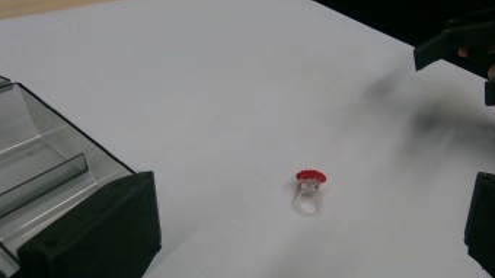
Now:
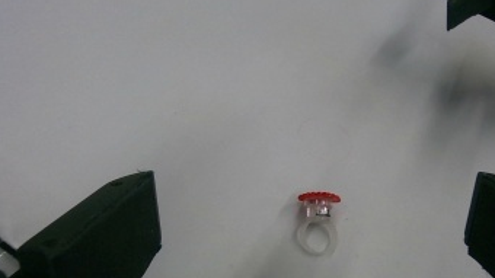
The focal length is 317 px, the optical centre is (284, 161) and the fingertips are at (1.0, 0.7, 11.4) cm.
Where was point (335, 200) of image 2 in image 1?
[322, 179]
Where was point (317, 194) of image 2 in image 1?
[309, 172]
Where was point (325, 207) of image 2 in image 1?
[315, 182]
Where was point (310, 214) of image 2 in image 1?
[304, 186]
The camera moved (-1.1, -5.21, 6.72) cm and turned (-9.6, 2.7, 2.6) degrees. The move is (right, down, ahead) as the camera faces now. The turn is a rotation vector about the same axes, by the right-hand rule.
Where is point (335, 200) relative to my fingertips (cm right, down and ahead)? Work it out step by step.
Same point in image 1: (322, 179)
Lens distortion: small
Corrected for the turn = (322, 179) rotated by (9.6, -2.7, -2.6) degrees = (307, 124)
Disparity in y = 124 - 200 = -76 px
Pixels from centre = 124 - 161 = -37 px
Depth = (focal length * move down - pixels from centre * move ahead) / disparity = (317 * (-5.21) - (-37) * 6.72) / (-76) = (-1651.57 - (-248.64)) / (-76) = -1402.93 / (-76) = 18.5 cm
Right of the camera = (x - centre x) * depth / focal length = (335 - 284) * 18.5 / 317 = 3.0 cm
Down from the camera = (y - centre y) * depth / focal length = (200 - 161) * 18.5 / 317 = 2.3 cm
Offset = (right, down, depth) - fingertips = (3.0, 2.3, 18.5) - (1.0, 0.7, 11.4) = (2.0, 1.6, 7.1) cm
Between the fingers? no
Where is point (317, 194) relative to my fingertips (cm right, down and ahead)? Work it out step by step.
Same point in image 1: (309, 172)
Lens distortion: small
Corrected for the turn = (309, 172) rotated by (9.6, -2.7, -2.6) degrees = (293, 118)
Disparity in y = 118 - 194 = -76 px
Pixels from centre = 118 - 161 = -43 px
Depth = (focal length * move down - pixels from centre * move ahead) / disparity = (317 * (-5.21) - (-43) * 6.72) / (-76) = (-1651.57 - (-288.96)) / (-76) = -1362.61 / (-76) = 17.9 cm
Right of the camera = (x - centre x) * depth / focal length = (317 - 284) * 17.9 / 317 = 1.9 cm
Down from the camera = (y - centre y) * depth / focal length = (194 - 161) * 17.9 / 317 = 1.9 cm
Offset = (right, down, depth) - fingertips = (1.9, 1.9, 17.9) - (1.0, 0.7, 11.4) = (0.9, 1.2, 6.5) cm
Between the fingers? no
